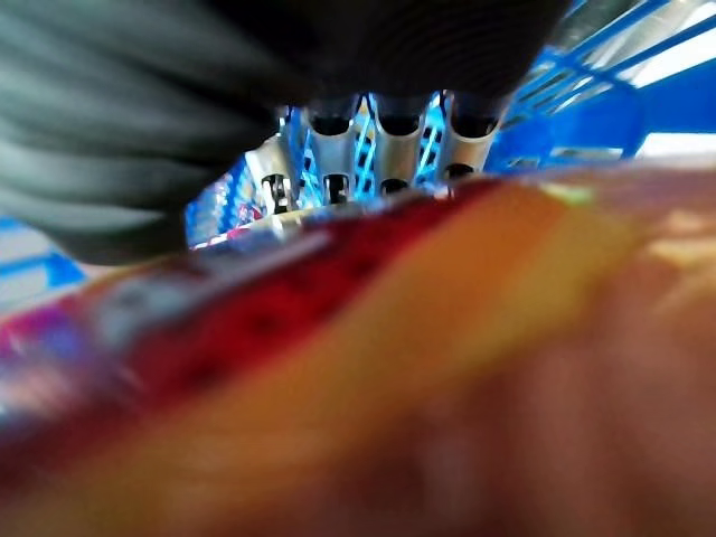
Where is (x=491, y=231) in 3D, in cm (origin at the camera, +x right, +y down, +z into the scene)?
(4.6, -1.7, 10.8)

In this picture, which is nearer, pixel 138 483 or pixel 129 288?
pixel 138 483

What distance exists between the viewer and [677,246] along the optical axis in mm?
98

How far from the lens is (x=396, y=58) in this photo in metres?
0.066

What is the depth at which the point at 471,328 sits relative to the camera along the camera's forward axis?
0.083m

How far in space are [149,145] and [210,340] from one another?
42 mm

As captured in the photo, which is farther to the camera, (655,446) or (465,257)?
(465,257)

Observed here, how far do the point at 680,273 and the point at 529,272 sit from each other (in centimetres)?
3.7

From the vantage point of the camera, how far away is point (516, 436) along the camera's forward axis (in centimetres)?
6.5

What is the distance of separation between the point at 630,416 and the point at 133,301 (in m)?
0.114

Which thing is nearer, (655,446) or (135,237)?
(655,446)

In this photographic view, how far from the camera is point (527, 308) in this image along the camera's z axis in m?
0.087

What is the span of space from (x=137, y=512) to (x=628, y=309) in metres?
0.112

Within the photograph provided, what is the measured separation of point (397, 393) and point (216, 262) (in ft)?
0.200

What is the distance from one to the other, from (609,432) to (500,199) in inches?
2.89

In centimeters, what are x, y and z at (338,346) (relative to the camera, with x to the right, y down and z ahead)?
(-0.1, 1.4, 8.2)

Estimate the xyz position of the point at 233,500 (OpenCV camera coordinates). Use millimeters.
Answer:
(-19, 37, 61)

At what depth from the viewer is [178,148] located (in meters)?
0.069

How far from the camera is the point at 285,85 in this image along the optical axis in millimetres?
66

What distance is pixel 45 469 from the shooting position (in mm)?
67

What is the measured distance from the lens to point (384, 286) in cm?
9.3
